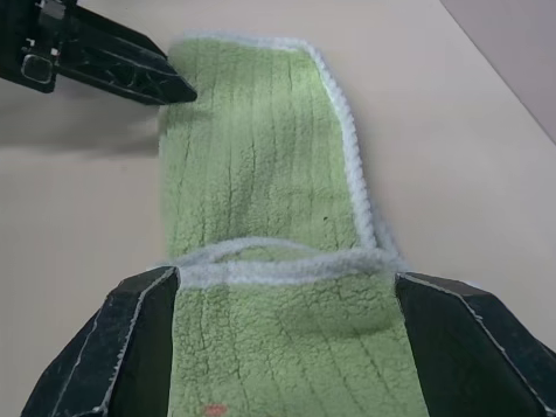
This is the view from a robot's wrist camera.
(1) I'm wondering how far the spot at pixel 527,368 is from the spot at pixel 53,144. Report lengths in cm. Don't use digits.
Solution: twenty-seven centimetres
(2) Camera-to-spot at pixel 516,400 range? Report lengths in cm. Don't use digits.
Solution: six centimetres
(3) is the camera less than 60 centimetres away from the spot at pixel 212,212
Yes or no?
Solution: yes
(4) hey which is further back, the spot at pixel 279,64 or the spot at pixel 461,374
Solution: the spot at pixel 279,64
